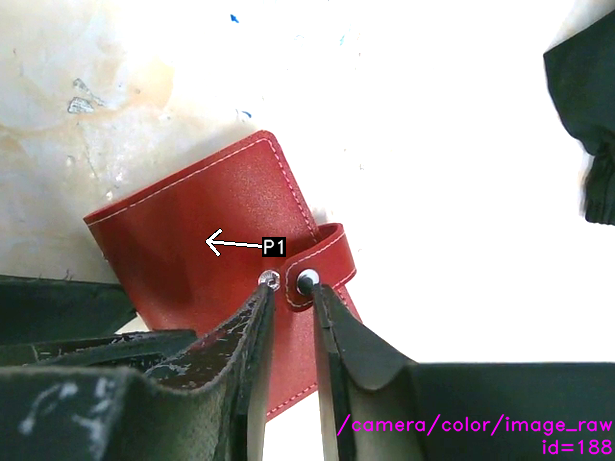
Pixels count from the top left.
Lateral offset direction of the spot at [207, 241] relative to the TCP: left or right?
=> Left, judging by the image.
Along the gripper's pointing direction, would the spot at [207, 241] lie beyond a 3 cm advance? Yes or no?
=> No.
